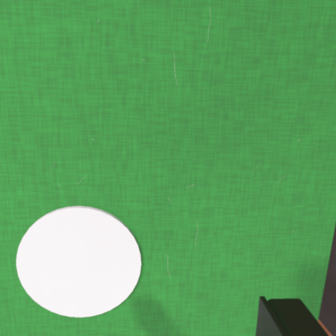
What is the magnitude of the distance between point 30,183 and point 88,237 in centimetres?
5.8

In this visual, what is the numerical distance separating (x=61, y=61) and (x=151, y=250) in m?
0.15

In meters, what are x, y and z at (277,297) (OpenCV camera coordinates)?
(0.093, 0.111, 0.272)

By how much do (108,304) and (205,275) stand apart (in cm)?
8.2

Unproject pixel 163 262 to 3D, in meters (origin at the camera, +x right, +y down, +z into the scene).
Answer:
(-0.004, 0.076, 0.249)

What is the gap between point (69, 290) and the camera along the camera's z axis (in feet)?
0.79

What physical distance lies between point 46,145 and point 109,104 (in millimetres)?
53

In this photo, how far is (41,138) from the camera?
8.34 inches

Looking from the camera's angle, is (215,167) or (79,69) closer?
(79,69)

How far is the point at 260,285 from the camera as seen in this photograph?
0.27 metres

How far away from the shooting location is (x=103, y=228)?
23.1 cm

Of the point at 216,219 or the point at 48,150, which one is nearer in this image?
the point at 48,150

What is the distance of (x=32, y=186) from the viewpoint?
0.22 m

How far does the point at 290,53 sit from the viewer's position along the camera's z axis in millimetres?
220

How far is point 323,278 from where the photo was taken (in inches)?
10.74

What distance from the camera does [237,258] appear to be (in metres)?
0.26
